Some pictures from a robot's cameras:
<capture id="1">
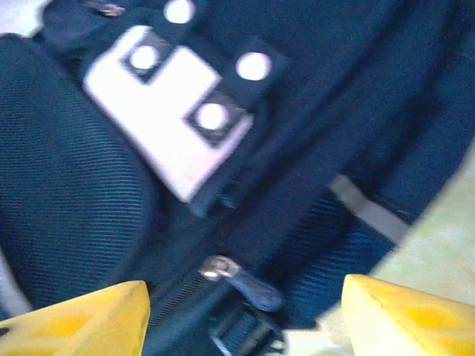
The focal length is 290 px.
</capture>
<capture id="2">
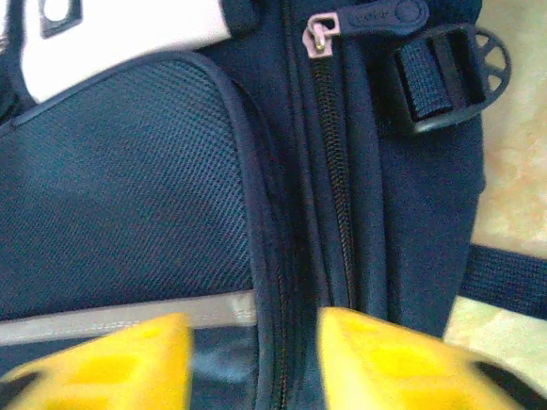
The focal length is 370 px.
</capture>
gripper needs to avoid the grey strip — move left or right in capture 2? Right
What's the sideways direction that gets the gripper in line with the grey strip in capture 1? Right
